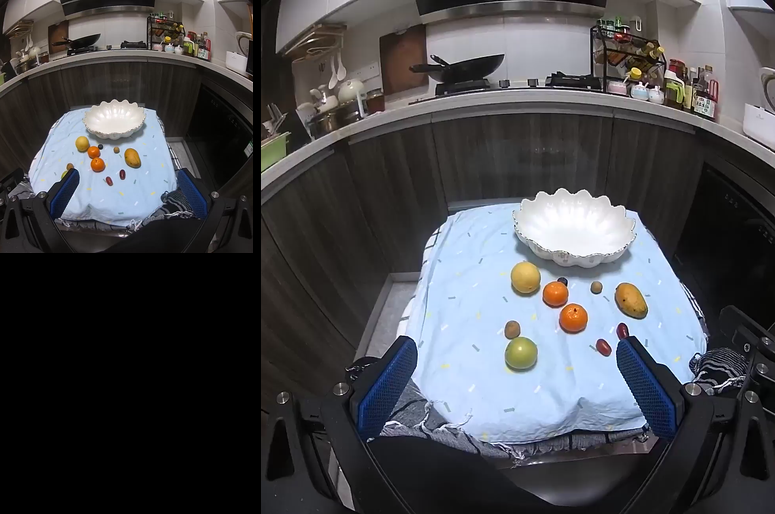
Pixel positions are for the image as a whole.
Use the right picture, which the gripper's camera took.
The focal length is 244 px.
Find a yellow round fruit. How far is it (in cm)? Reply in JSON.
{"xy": [526, 277], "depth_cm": 43.4}
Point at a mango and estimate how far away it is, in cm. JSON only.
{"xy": [631, 299], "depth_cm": 39.5}
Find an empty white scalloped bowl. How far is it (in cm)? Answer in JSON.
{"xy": [623, 221], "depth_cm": 54.4}
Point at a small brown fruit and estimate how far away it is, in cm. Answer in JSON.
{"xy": [512, 329], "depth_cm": 37.9}
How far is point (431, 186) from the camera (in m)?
0.803
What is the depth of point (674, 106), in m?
0.707
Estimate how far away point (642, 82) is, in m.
0.730
